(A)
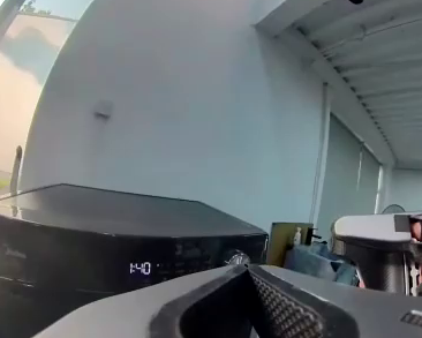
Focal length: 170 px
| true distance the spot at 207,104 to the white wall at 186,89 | 16.7cm |
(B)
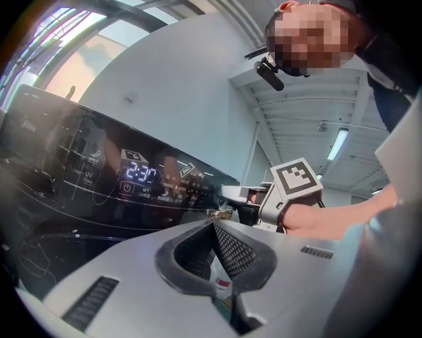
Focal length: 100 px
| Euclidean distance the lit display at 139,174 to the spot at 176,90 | 109.3cm |
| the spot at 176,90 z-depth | 81.8cm |
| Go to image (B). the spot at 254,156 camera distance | 246.2cm |
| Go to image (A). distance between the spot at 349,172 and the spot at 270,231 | 211.9cm |
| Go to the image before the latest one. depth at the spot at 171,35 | 102.9cm |
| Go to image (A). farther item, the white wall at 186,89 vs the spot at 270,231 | The spot at 270,231 |
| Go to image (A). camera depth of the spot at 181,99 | 108.0cm |
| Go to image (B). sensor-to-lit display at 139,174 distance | 11.7cm |
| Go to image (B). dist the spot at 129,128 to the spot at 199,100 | 116.9cm |
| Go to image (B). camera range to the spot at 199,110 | 103.8cm |
